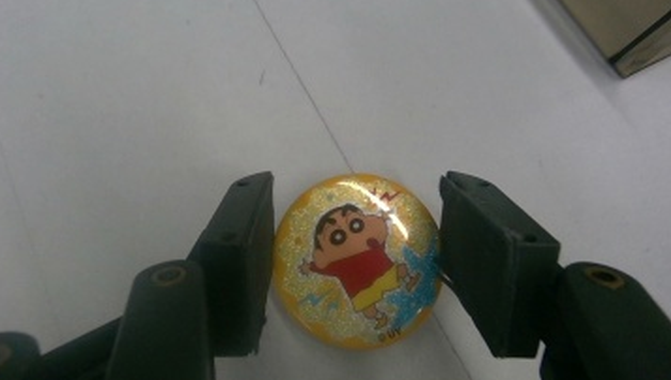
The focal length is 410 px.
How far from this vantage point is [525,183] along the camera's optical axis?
0.127 meters

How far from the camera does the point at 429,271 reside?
3.54 inches

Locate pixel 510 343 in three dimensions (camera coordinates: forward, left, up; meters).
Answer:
(0.072, -0.030, -0.026)

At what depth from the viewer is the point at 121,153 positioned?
123 mm

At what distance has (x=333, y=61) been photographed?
135 millimetres

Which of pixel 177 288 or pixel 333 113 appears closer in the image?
pixel 177 288

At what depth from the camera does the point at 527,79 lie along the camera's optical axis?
5.36 inches

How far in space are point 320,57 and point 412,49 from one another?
0.102ft

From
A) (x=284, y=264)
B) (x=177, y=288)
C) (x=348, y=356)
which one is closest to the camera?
(x=177, y=288)

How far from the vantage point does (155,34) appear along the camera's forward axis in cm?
13.4

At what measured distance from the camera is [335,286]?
89 mm

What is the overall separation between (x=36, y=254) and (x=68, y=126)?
4.0cm

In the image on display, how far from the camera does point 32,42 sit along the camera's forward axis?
0.131 metres

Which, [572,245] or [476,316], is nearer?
[476,316]

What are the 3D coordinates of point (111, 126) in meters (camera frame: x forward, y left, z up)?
(0.125, 0.070, 0.020)

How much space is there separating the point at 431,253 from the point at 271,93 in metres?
0.073

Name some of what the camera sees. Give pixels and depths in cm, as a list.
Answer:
- round yellow glittery badge [358,260]: 8.9 cm

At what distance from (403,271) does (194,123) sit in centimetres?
8.0
